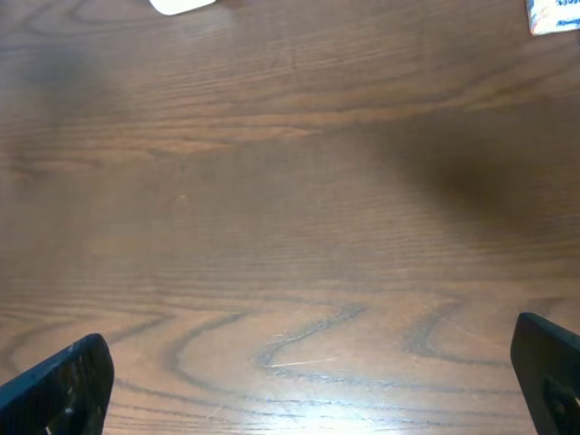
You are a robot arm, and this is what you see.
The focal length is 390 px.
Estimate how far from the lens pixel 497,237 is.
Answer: Somewhere near 336 mm.
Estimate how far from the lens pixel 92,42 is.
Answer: Somewhere near 540 mm.
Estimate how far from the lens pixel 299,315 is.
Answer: Somewhere near 366 mm.
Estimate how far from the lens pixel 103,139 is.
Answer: Somewhere near 489 mm.
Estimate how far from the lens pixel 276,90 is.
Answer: Somewhere near 438 mm.
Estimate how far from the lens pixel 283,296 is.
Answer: Somewhere near 375 mm.
